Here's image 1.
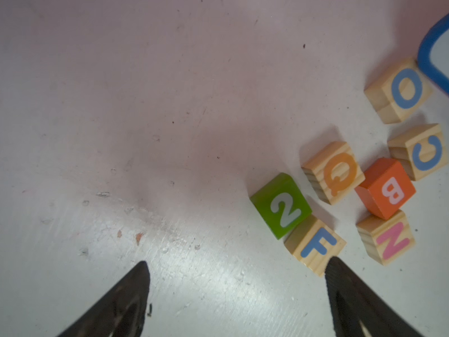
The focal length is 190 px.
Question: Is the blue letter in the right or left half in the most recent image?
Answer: right

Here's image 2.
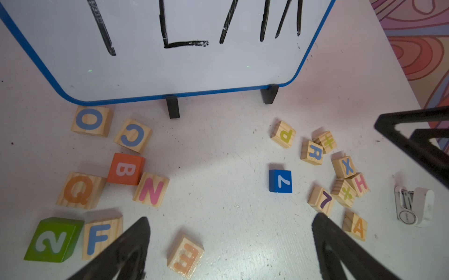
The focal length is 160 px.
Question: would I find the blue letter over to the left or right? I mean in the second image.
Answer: left

